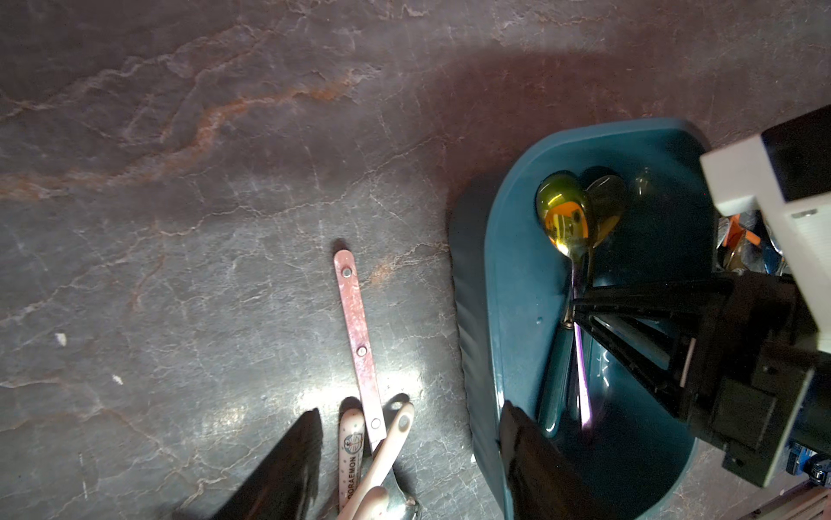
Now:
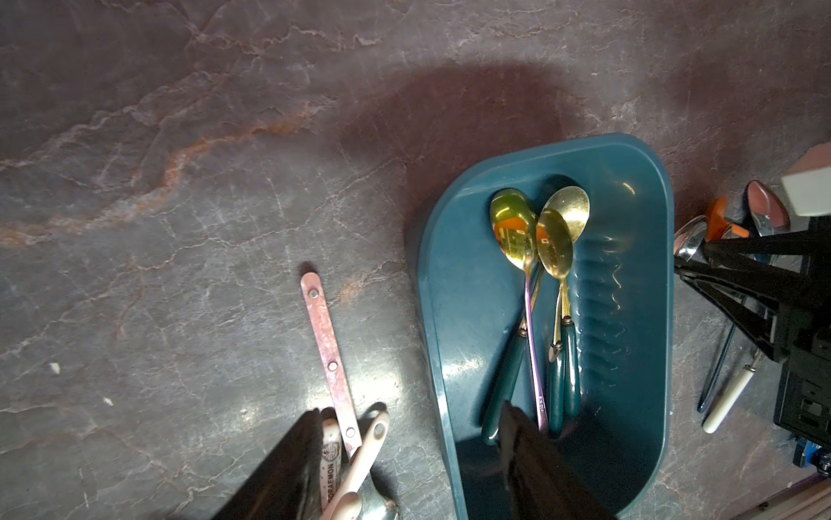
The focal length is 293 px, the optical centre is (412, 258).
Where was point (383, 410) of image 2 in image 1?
[407, 401]
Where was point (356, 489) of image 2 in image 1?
[380, 484]
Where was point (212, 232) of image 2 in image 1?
[244, 200]
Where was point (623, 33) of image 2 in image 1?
[657, 32]
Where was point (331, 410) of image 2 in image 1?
[354, 399]
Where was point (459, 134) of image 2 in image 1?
[499, 118]
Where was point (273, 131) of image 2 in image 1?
[315, 96]
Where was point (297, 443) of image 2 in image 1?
on the gripper
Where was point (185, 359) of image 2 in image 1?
[204, 336]
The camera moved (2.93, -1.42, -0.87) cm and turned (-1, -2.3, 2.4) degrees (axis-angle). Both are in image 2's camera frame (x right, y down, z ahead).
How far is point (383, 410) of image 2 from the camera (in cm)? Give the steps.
In image 1: (407, 401)
Lens distortion: small, but non-square pixels can throw off triangulation
Estimated depth ≈ 21.2 cm
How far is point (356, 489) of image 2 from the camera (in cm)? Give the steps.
In image 1: (380, 484)
Lens distortion: small, but non-square pixels can throw off triangulation
Estimated depth ≈ 19.7 cm
